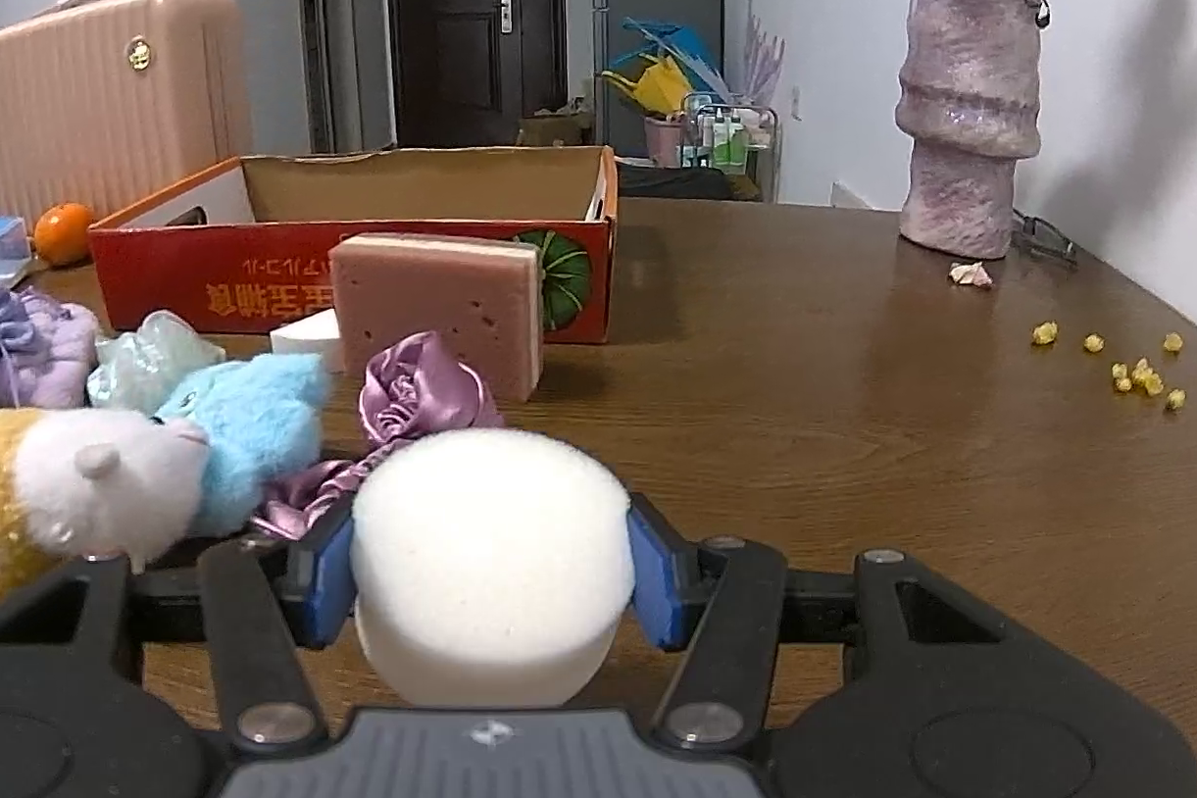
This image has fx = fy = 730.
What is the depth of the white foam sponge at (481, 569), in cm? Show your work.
Physical span: about 4.7 cm
Edge pixels: (353, 569), (631, 569)
Span in pixels = 631 - 353 = 278 px
Distance from the camera = focal length * physical span / span in pixels = 730 * 4.7 / 278 = 12.3 cm
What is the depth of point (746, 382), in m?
0.355
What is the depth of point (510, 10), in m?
4.511
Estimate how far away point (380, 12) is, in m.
4.465
